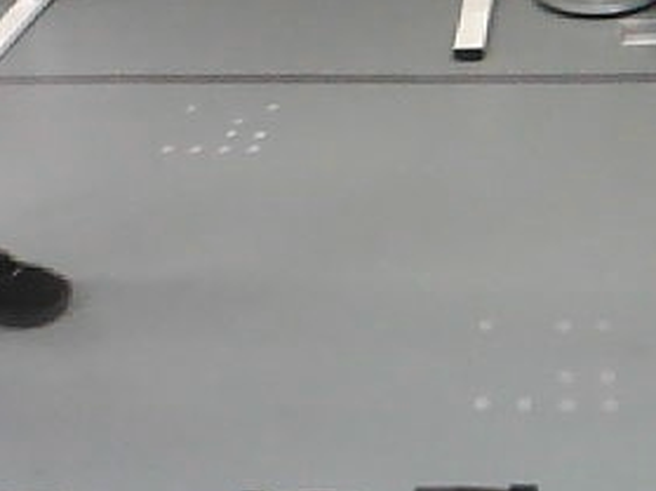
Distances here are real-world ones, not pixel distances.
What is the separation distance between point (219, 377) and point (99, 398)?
0.512ft

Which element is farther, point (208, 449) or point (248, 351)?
point (248, 351)

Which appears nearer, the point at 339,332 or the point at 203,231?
the point at 339,332

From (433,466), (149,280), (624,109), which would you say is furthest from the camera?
(624,109)

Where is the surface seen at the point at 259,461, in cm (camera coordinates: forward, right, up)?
(139.1, -8.2, -26.0)

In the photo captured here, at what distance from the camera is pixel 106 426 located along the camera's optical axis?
4.843 feet

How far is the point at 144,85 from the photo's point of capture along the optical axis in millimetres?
2315

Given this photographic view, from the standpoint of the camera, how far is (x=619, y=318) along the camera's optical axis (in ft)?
5.058

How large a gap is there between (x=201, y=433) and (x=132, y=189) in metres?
0.646

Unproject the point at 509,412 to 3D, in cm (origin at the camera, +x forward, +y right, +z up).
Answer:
(141.4, 22.3, -20.6)

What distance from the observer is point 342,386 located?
1487 millimetres

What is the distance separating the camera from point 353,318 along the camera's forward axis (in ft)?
5.267

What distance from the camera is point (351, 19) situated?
248.0cm

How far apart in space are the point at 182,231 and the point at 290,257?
8.01 inches

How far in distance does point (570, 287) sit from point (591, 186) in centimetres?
27.6

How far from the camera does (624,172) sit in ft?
6.069

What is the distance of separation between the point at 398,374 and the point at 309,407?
126 millimetres

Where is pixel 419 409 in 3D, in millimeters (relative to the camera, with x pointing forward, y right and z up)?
(1436, 114, -205)

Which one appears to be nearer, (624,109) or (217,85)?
(624,109)

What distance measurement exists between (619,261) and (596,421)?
0.341 metres

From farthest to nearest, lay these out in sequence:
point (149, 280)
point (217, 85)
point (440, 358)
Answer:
point (217, 85) → point (149, 280) → point (440, 358)

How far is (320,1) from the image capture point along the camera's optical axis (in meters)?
2.573

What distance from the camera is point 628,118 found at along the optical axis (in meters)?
1.999
